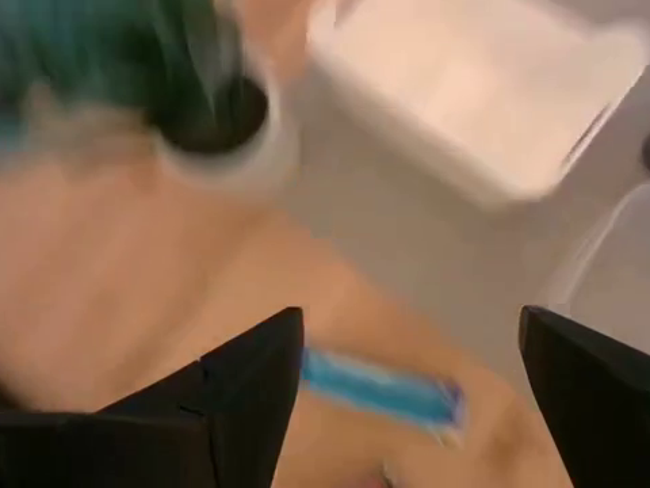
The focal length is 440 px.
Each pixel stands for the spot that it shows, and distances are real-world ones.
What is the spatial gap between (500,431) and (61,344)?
35.0cm

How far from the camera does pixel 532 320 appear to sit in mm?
94

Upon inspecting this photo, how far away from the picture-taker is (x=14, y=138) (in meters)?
0.40

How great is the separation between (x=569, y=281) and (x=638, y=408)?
0.987 feet

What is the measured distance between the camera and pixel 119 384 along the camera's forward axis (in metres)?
0.35

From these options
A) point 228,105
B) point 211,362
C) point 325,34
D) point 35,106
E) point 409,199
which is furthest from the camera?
point 35,106

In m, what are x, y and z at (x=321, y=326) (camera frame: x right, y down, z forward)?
(-0.002, 0.064, 0.343)

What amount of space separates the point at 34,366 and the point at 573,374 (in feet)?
1.33

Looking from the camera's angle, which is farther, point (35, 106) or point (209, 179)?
point (35, 106)

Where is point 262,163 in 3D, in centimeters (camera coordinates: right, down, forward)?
(-4.3, -5.5, 30.7)

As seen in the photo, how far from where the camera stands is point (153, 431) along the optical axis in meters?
0.05

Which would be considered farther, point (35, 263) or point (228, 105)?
point (35, 263)

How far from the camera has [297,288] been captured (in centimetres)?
35.0

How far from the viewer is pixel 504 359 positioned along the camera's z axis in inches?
12.68

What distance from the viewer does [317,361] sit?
33.2 cm

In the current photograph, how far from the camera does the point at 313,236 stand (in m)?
0.35

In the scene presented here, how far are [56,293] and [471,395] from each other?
342 millimetres

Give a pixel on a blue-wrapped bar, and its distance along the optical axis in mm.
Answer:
(381,388), 321 mm
